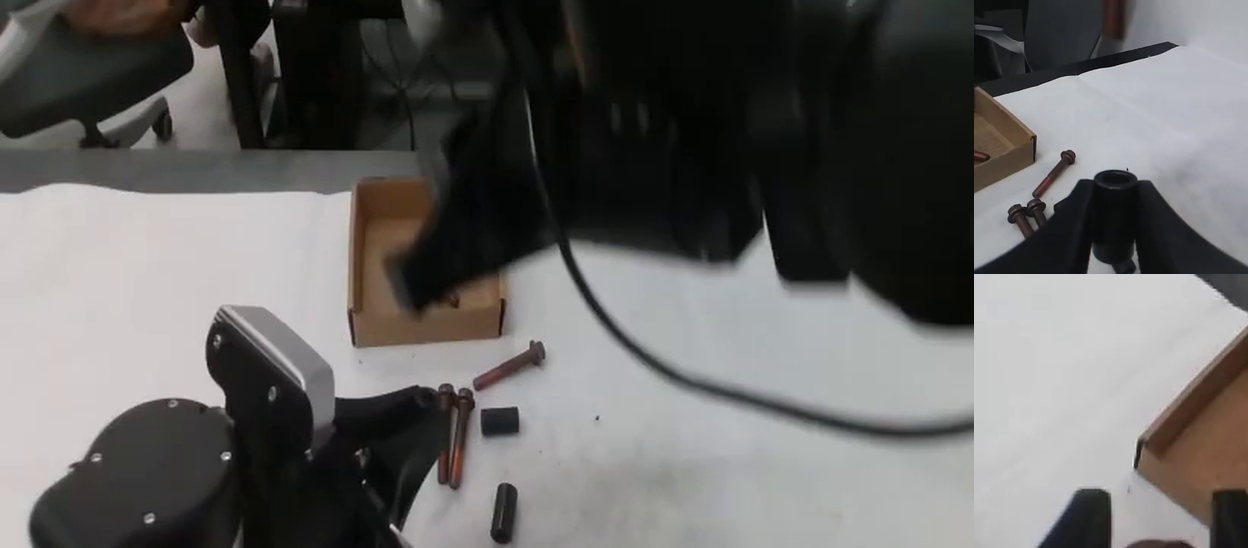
Q: Could you estimate how far the cardboard box at [1201, 427] is from the camera?
A: 0.105 metres
B: 0.475 metres
C: 0.224 metres
A: B
Q: Which one is less deep in the scene, the spot at [1162, 515] or the spot at [1192, 274]?
A: the spot at [1162, 515]
B: the spot at [1192, 274]
A: A
Q: Compute the depth of the spot at [1169, 391] in camera coordinates.
A: 0.494 metres
B: 0.967 metres
C: 1.890 metres
D: 3.695 metres
A: A
Q: Quick one: depth of the spot at [1056, 395]?
A: 0.483 metres
B: 0.266 metres
A: A
Q: In the actual world, the spot at [1159, 520] is how far from the cardboard box at [1201, 427]?
A: 0.079 metres
B: 0.010 metres
C: 0.040 metres
D: 0.020 metres
A: A
